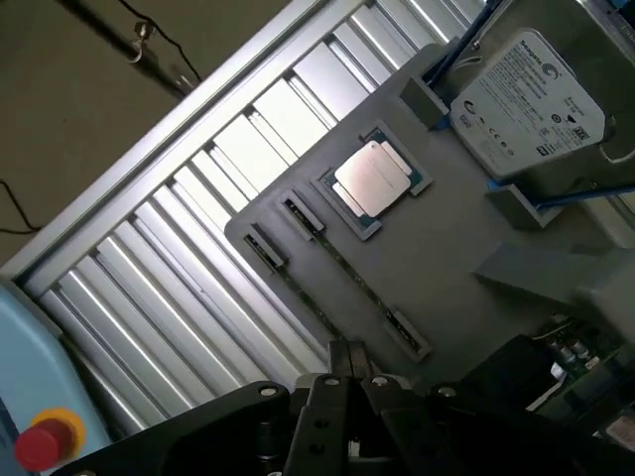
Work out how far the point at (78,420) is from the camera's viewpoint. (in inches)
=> approximately 10.3 in
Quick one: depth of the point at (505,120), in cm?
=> approximately 21.4 cm
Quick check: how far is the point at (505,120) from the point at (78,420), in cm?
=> approximately 32.9 cm
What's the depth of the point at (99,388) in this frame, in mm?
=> approximately 298 mm
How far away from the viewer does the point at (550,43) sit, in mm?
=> approximately 155 mm
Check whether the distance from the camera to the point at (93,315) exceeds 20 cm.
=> yes
